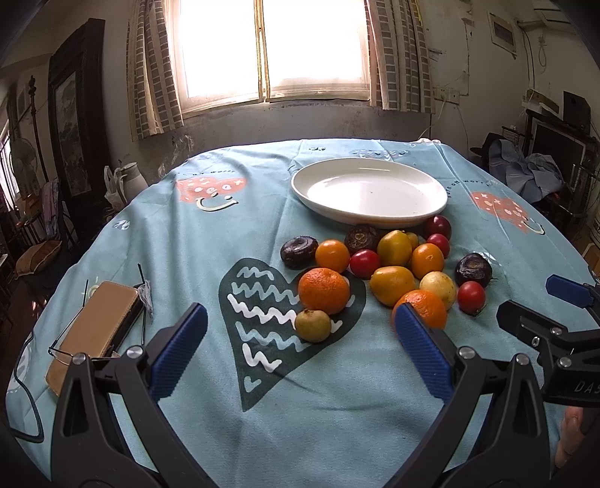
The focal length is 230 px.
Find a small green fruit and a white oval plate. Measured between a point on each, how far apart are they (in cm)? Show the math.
Small green fruit: pixel (313, 326), depth ≈ 16.5 cm
White oval plate: pixel (369, 193), depth ≈ 37.3 cm
Gap across the image ≈ 17.8 cm
Depth gap = 37.3 − 16.5 = 20.8 cm
Distance = √(gap across the image² + depth gap²) = √(17.8² + 20.8²) = 27.4 cm
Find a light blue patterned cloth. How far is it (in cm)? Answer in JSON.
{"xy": [263, 394], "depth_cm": 13.5}
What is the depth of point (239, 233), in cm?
30.2
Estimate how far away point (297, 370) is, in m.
0.152
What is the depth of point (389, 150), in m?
0.555
